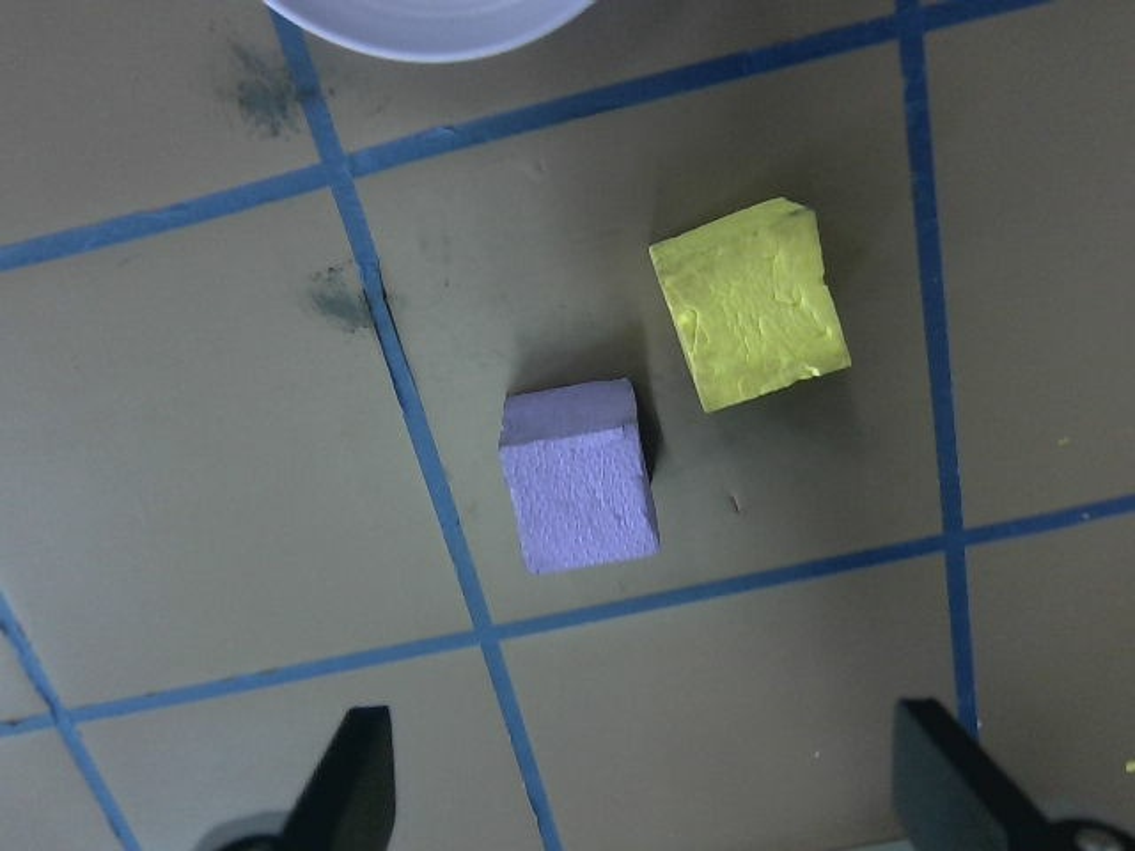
Which of the rough purple foam cube near (573, 465) or the block near (751, 305) has the larger y coordinate if y increases downward in the image? -> the rough purple foam cube
Treating the picture as a map oriented with south at the top, which is further south: the block near (751, 305) or the rough purple foam cube near (573, 465)? -> the block
Would a leftward swipe starting at the block near (751, 305), as seen by the camera, head toward the rough purple foam cube near (573, 465)? -> yes
If the picture were gradually cropped from its right side, which of the block near (751, 305) or the rough purple foam cube near (573, 465) would survive longer? -> the rough purple foam cube
